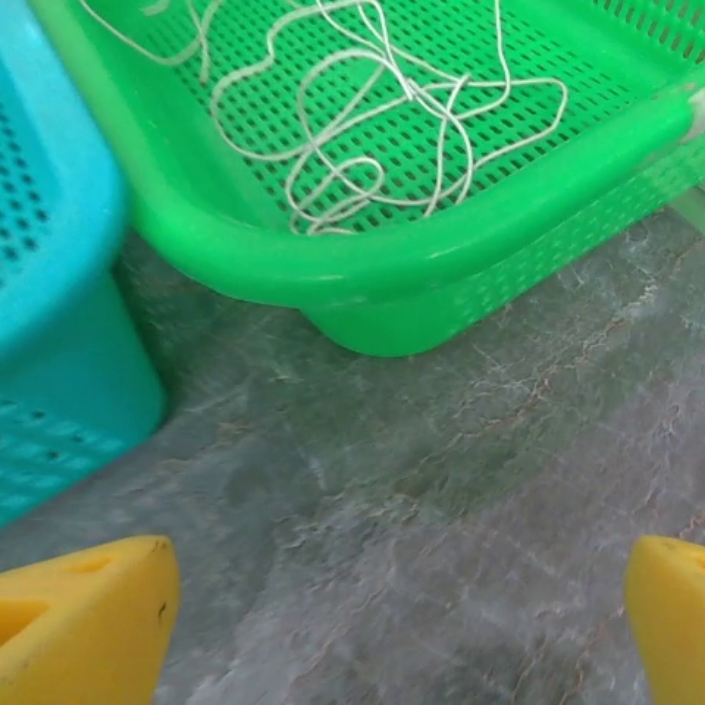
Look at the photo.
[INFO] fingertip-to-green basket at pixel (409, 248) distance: 0.06m
